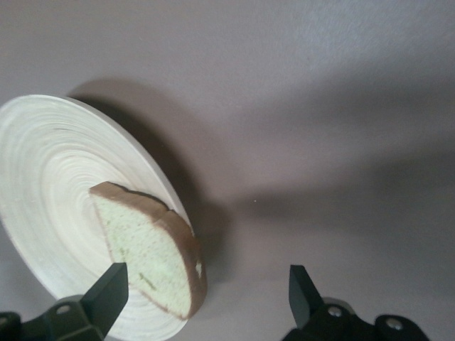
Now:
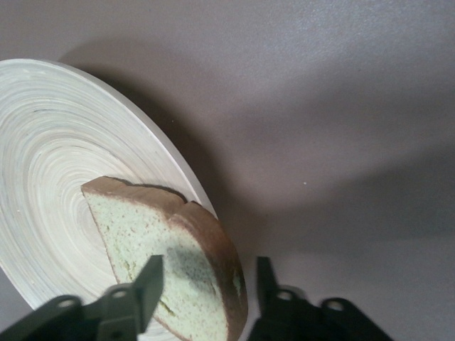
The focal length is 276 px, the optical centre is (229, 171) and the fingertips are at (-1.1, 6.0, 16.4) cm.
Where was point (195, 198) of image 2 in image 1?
[174, 208]
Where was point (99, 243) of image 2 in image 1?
[99, 232]
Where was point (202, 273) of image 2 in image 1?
[175, 261]
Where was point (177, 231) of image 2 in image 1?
[160, 231]
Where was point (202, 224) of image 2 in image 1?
[177, 228]
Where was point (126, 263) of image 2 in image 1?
[121, 249]
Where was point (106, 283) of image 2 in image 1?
[103, 264]
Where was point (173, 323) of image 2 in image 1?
[155, 295]
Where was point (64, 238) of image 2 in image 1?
[70, 226]
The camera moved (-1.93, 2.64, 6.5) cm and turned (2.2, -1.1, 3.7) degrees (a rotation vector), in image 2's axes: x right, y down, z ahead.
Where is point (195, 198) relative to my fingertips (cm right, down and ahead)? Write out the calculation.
Same point in image 1: (174, 208)
Lens distortion: small
Without the rotation = (174, 208) rotated by (-2.2, 1.1, -3.7) degrees = (182, 222)
Disparity in y = 222 - 198 = 24 px
Pixels from centre = 222 - 171 = 51 px
Depth = (focal length * move down - pixels from centre * move ahead) / disparity = (276 * 2.64 - 51 * 6.5) / 24 = (728.64 - 331.5) / 24 = 397.14 / 24 = 16.5 cm
Right of the camera = (x - centre x) * depth / focal length = (195 - 229) * 16.5 / 276 = -2.0 cm
Down from the camera = (y - centre y) * depth / focal length = (198 - 171) * 16.5 / 276 = 1.6 cm
From the fingertips = (right, down, depth) - fingertips = (-2.0, 1.6, 16.5) - (-1.1, 6.0, 16.4) = (-0.9, -4.4, 0.1) cm
Between the fingers? no
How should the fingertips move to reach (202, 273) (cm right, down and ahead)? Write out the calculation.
Same point in image 1: (175, 261)
Lens distortion: small
Without the rotation = (175, 261) rotated by (-2.2, 1.1, -3.7) degrees = (186, 276)
Disparity in x = 186 - 202 = -16 px
Pixels from centre = 186 - 229 = -43 px
Depth = (focal length * move right - pixels from centre * move ahead) / disparity = (276 * (-1.93) - (-43) * 6.5) / (-16) = (-532.68 - (-279.5)) / (-16) = -253.18 / (-16) = 15.8 cm
Right of the camera = (x - centre x) * depth / focal length = (202 - 229) * 15.8 / 276 = -1.5 cm
Down from the camera = (y - centre y) * depth / focal length = (273 - 171) * 15.8 / 276 = 5.8 cm
From the fingertips = (right, down, depth) - fingertips = (-1.5, 5.8, 15.8) - (-1.1, 6.0, 16.4) = (-0.4, -0.2, -0.6) cm
Between the fingers? yes
